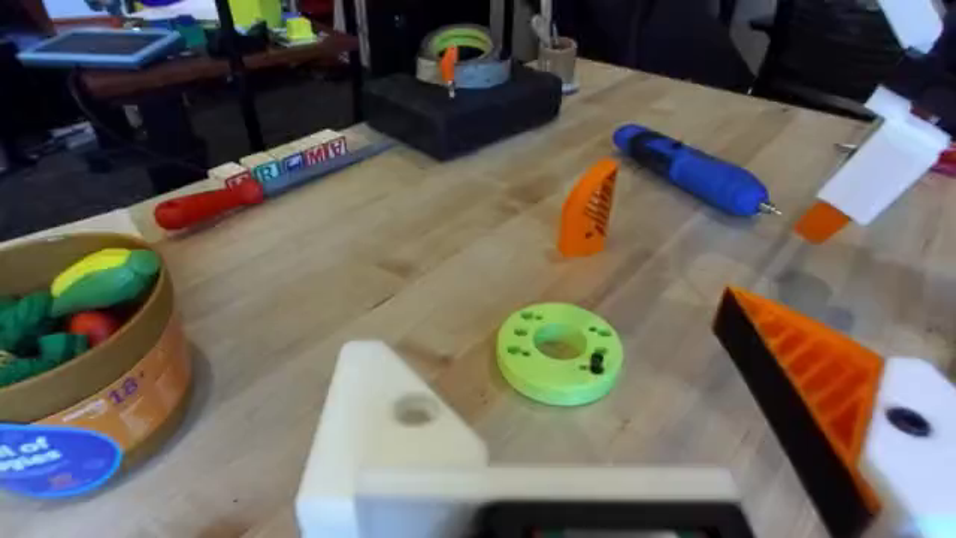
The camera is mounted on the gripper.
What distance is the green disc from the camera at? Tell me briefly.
The range from the camera to the green disc is 0.407 meters.
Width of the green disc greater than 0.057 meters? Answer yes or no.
Yes
